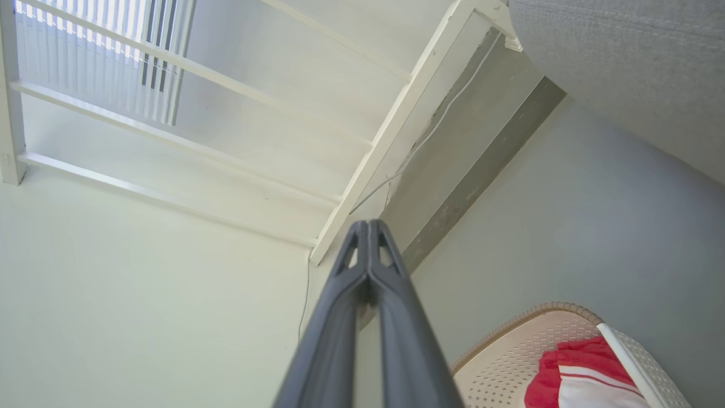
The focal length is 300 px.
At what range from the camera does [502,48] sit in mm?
730

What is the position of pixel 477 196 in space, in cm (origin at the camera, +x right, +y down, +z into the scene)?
(28.3, -1.9, 73.4)

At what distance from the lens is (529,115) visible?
2.037 ft

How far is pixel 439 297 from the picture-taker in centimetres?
74.9

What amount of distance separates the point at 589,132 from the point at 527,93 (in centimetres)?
14.1

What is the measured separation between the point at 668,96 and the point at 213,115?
1.00 metres

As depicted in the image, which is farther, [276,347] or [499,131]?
[276,347]

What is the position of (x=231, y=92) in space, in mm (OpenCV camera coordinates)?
(-397, -336, 884)

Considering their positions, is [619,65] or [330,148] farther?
[330,148]

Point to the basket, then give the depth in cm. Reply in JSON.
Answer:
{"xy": [503, 365], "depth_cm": 44.5}

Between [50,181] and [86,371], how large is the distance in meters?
0.52

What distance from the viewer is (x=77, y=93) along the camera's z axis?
0.81 m

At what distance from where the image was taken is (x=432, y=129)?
92.3 centimetres

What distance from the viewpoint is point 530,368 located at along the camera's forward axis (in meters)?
0.45

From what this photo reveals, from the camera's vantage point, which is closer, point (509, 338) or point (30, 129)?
point (509, 338)

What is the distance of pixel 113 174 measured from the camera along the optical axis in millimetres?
820

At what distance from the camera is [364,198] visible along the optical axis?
106.4cm

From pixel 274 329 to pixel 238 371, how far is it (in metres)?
0.16
